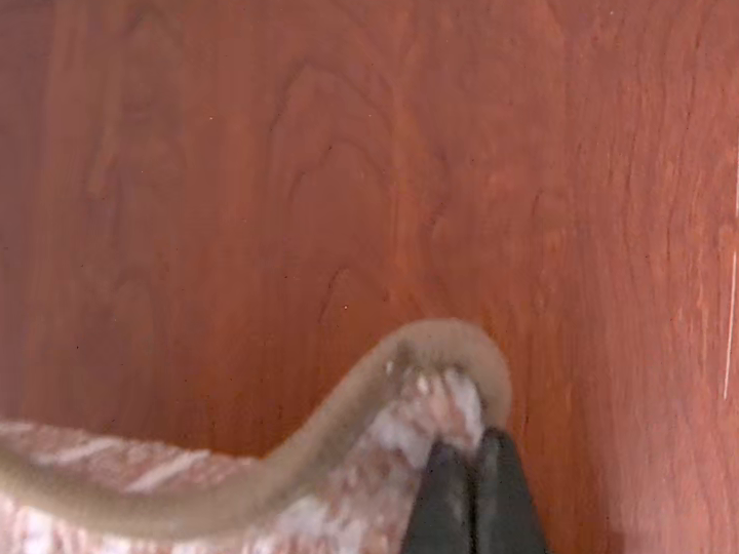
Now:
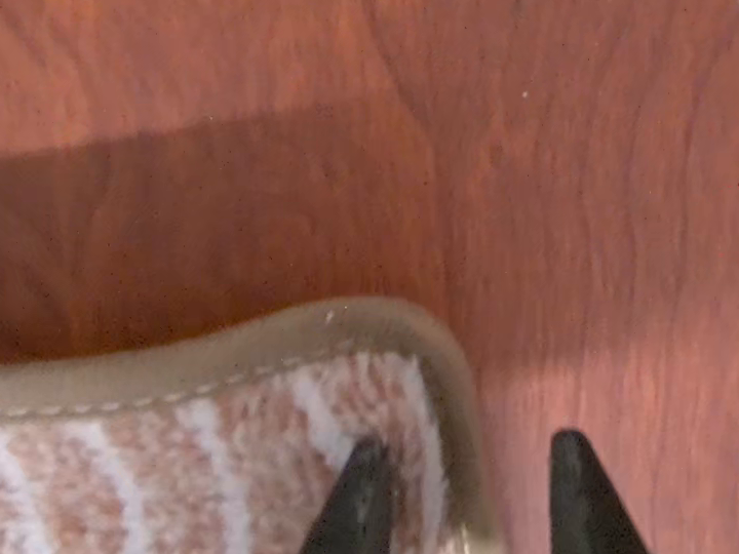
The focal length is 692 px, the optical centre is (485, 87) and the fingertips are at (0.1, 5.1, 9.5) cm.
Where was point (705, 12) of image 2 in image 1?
out of view
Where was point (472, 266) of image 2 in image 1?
[579, 92]
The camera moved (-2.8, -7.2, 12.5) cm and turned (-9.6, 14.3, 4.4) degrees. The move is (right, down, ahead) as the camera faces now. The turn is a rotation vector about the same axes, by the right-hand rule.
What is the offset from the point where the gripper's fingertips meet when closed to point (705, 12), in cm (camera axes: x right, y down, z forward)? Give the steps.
Match in image 1: out of view, so can't triangulate
Depth by eye ≈ 13.4 cm
Right of the camera ≈ 4.3 cm
Down from the camera ≈ -1.3 cm
Offset = (right, down, depth) - fingertips = (4.3, -1.3, 13.4) - (0.1, 5.1, 9.5) = (4.2, -6.4, 3.9) cm
Is that point where the fingertips would close? no
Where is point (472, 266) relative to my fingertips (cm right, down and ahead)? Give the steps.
Match in image 1: (579, 92)
Lens distortion: small
Without the rotation = (579, 92) rotated by (9.6, -14.3, -4.4) degrees = (401, -26)
Disparity in y = -26 - 266 = -292 px
Pixels from centre = -26 - 87 = -113 px
Depth = (focal length · move down - pixels from centre · move ahead) / disparity = (692 · (-7.2) - (-113) · 12.5) / (-292) = (-4982.4 - (-1412.5)) / (-292) = -3569.9 / (-292) = 12.2 cm
Right of the camera ≈ -0.2 cm
Down from the camera ≈ 3.0 cm
Offset = (right, down, depth) - fingertips = (-0.2, 3.0, 12.2) - (0.1, 5.1, 9.5) = (-0.3, -2.1, 2.7) cm
Is that point where the fingertips would close? no
